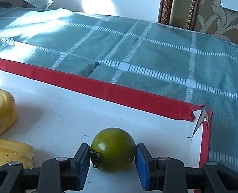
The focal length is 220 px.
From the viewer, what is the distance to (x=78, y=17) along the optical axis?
0.417 metres

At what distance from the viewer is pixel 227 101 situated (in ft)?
0.813

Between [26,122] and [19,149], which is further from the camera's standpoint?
[26,122]

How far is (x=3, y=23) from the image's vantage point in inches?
15.56

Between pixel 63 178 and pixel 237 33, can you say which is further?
pixel 237 33

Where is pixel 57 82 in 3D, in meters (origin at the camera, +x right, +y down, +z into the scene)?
(-0.063, -0.014, 0.217)

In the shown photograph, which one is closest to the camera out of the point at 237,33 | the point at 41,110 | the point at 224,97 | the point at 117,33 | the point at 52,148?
the point at 52,148

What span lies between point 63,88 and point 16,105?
0.056 m

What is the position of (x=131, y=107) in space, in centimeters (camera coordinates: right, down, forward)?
(1.2, 1.1, 20.2)

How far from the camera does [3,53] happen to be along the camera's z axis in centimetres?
30.3

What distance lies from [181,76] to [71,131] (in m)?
0.165

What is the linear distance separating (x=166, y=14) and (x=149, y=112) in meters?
0.327

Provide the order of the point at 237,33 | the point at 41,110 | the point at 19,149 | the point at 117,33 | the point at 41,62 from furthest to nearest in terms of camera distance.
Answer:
the point at 237,33 → the point at 117,33 → the point at 41,62 → the point at 41,110 → the point at 19,149

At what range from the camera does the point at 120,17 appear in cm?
43.5

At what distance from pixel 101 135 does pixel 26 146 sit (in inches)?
2.64

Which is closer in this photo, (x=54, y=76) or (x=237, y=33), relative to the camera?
(x=54, y=76)

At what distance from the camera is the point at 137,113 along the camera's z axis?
0.201m

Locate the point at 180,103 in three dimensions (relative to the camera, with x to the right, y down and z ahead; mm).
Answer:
(55, 6, 187)

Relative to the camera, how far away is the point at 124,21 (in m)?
0.418

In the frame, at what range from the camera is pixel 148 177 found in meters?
0.092

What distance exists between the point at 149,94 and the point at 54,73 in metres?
0.098

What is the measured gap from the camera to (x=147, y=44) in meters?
0.349

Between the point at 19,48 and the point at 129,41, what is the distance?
180mm
